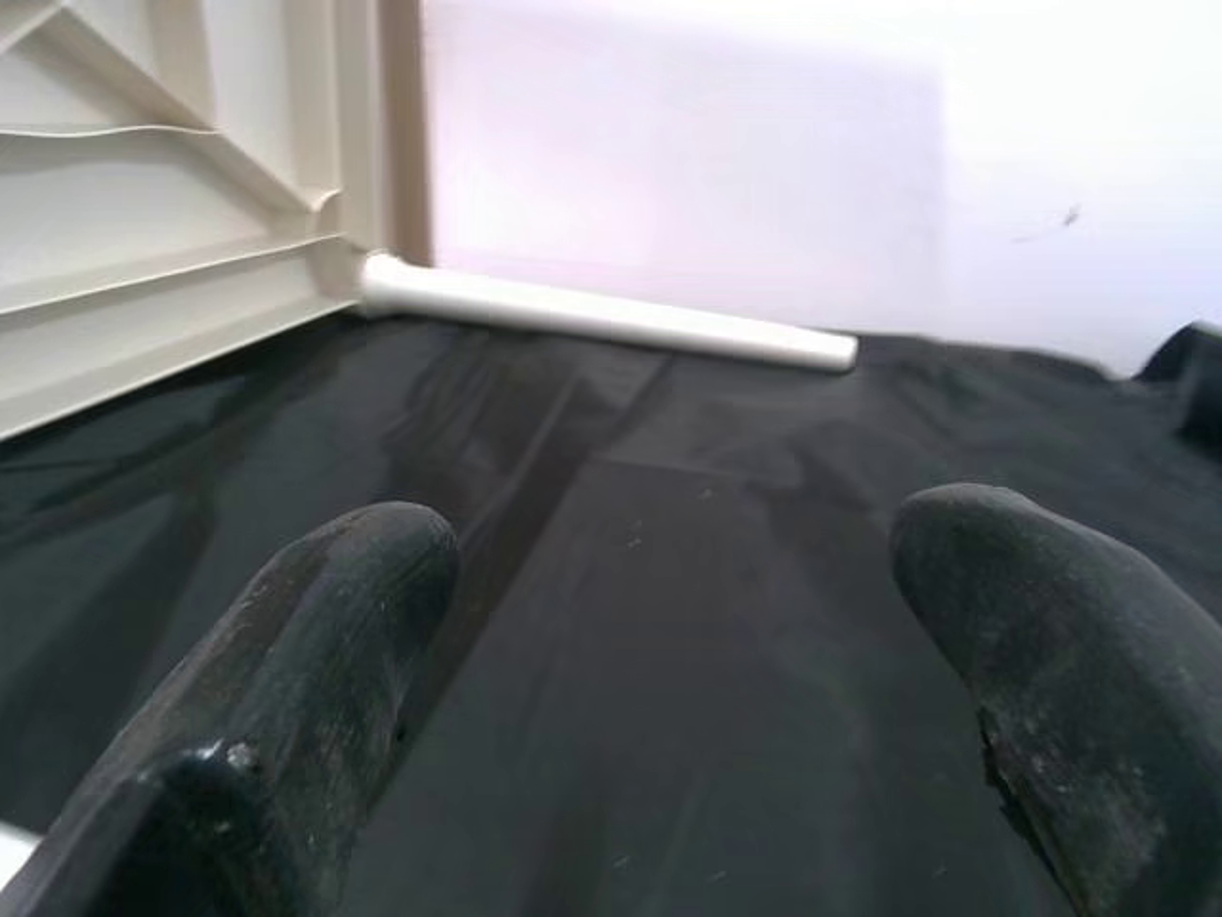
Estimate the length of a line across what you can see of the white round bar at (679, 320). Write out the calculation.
Physical span ≈ 35.8 cm
Edges: (362, 282), (855, 341)
Apparent span = √((855 - 362)² + (341 - 282)²) = 497 px
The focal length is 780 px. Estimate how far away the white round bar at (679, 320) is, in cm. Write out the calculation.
Depth = focal length × physical span / apparent span = 780 × 35.8 / 497 = 56.2 cm
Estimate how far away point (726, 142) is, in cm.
60.9
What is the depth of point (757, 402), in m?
0.480
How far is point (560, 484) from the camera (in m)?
0.350
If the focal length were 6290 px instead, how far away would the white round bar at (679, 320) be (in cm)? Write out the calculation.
Depth = focal length × physical span / apparent span = 6290 × 35.8 / 497 = 453.1 cm
